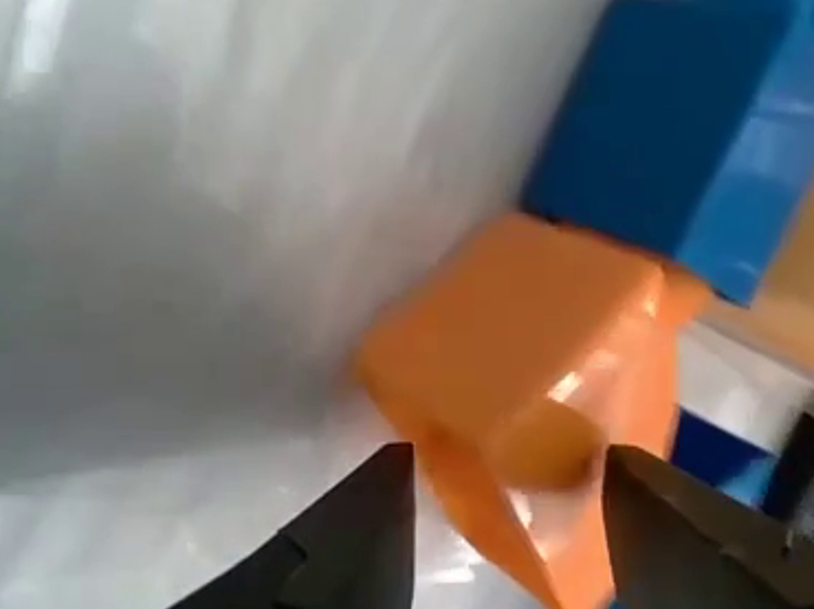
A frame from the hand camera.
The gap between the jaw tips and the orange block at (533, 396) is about 0.9 inches.
